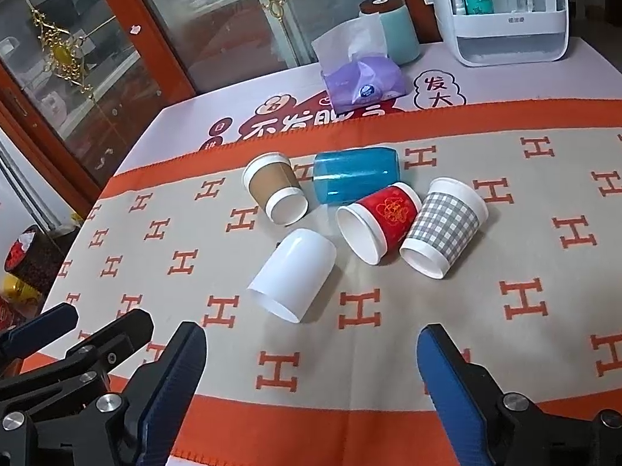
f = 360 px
(1) quick check: the white cup @ (296, 270) or the blue cup @ (346, 178) closer to cam?
Solution: The white cup
(2) gripper aperture needed for the white cup @ (296, 270)?
Solution: 6.7 centimetres
(3) Which is closer to the camera if you compare the purple tissue pack @ (372, 80) and the red cup @ (375, 225)?
Solution: The red cup
